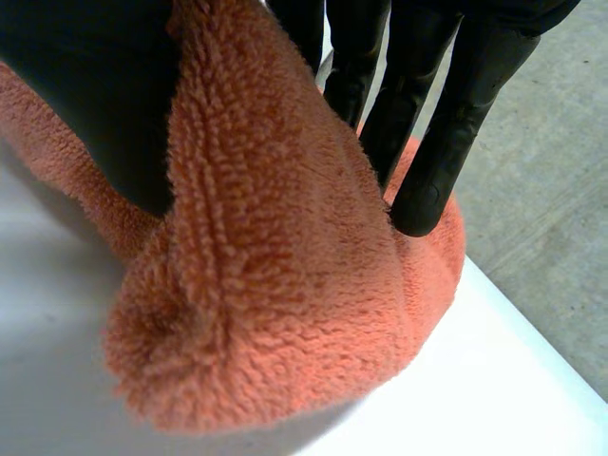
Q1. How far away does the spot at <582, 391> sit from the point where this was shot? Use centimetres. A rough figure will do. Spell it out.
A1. forty-three centimetres

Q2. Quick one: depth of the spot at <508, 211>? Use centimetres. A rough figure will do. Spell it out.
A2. fifty-nine centimetres

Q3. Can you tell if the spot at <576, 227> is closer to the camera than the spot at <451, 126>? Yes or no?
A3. no

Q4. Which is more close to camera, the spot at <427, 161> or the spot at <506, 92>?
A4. the spot at <427, 161>

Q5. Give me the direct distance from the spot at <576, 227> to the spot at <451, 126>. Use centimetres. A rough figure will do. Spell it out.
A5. fifty-four centimetres

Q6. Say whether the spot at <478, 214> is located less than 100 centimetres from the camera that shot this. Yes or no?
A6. yes

